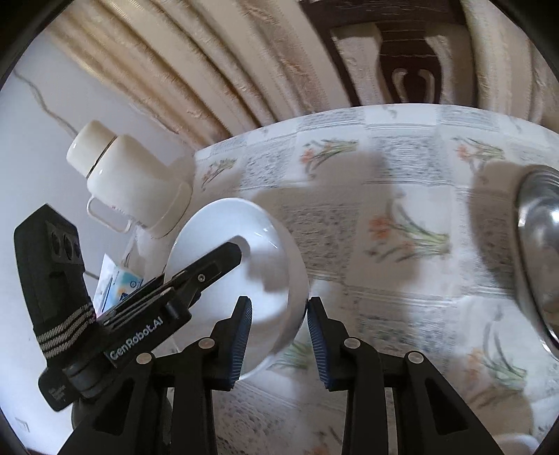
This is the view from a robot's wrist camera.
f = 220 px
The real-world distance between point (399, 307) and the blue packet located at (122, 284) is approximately 40.5 centimetres.
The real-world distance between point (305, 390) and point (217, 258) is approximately 12.7 centimetres.
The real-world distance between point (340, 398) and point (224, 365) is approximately 11.6 centimetres.
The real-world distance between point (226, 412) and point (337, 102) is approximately 70.4 centimetres.
